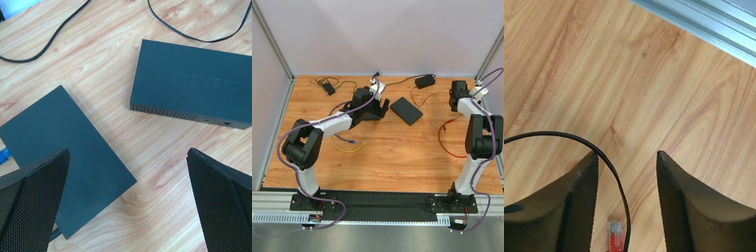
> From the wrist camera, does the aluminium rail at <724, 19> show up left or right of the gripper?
right
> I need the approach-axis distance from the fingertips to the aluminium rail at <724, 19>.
about 13.6 cm
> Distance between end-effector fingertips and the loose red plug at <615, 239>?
about 9.0 cm
